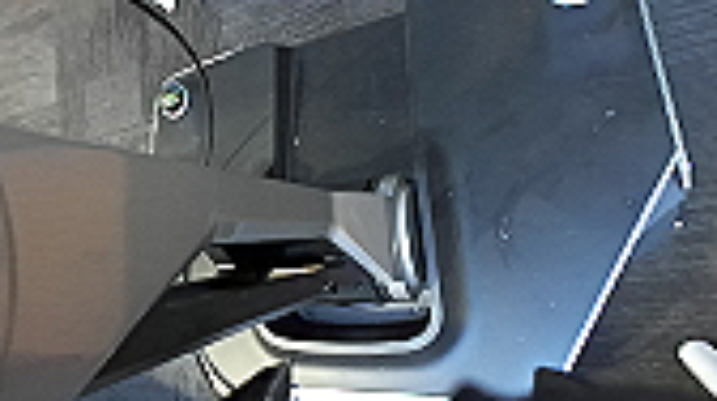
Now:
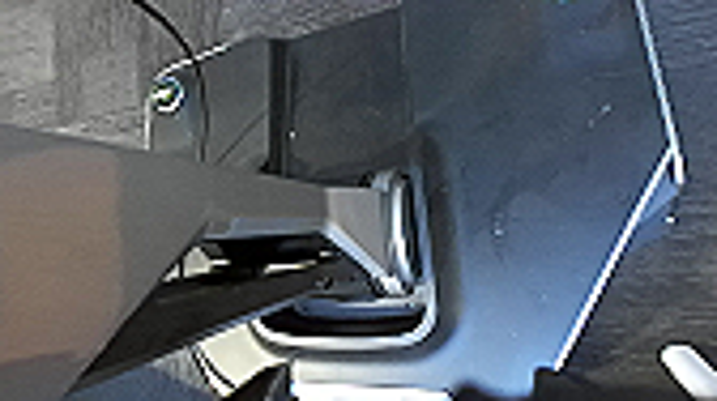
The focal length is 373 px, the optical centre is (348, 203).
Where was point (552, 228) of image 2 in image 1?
[558, 232]
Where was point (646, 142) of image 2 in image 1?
[651, 148]
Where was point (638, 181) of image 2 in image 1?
[643, 188]
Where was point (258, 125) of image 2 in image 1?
[262, 130]
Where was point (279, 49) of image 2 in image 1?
[284, 53]
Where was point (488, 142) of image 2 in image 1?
[493, 147]
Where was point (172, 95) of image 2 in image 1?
[178, 102]
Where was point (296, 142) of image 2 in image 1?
[300, 147]
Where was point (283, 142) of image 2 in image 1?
[288, 147]
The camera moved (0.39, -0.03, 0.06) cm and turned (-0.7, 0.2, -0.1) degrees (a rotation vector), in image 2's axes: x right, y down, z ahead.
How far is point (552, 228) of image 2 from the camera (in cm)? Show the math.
In image 1: (558, 232)
Lens distortion: small
With the camera's turn undone = (558, 232) rotated by (0.7, -0.2, 0.1) degrees = (556, 228)
Disparity in x = 556 - 552 = 4 px, too small to triangulate
Depth by eye ~ 36.3 cm
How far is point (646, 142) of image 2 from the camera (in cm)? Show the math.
In image 1: (651, 148)
Lens distortion: small
With the camera's turn undone = (651, 148) rotated by (0.7, -0.2, 0.1) degrees = (650, 144)
Disparity in x = 650 - 646 = 4 px, too small to triangulate
Depth by eye ~ 34.5 cm
